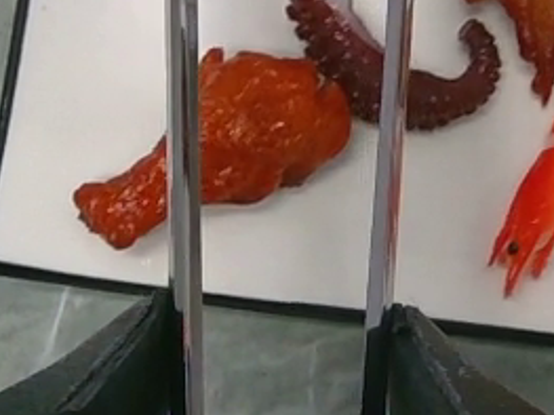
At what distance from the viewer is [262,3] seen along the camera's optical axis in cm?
23.2

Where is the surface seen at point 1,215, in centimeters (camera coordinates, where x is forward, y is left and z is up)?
(21.2, 7.0, -0.2)

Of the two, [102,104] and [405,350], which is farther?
[102,104]

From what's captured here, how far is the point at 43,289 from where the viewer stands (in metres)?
0.235

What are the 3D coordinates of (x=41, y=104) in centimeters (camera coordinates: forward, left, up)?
(22.1, 6.2, 2.7)

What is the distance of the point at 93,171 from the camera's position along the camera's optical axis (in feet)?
0.721

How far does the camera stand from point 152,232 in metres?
0.218

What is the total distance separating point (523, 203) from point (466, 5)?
6.0 centimetres

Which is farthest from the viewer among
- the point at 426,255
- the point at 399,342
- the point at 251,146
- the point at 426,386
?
the point at 426,255

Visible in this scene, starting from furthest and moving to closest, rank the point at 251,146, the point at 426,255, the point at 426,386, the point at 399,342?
the point at 426,255, the point at 251,146, the point at 399,342, the point at 426,386

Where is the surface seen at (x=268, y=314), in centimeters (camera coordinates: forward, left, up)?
(23.6, 0.2, -3.1)

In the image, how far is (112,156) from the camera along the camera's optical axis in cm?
22.2

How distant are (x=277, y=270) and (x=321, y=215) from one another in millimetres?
19

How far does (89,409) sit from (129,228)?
0.113 metres

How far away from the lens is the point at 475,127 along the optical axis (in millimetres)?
231

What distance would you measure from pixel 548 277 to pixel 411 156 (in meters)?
0.050

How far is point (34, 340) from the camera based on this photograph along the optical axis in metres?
0.233

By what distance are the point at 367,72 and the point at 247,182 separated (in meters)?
0.044

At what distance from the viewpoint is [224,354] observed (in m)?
0.234

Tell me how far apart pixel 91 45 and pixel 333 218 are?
0.264 feet

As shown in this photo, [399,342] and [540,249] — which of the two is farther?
[540,249]

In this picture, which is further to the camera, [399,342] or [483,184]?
[483,184]

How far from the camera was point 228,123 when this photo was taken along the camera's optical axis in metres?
0.204
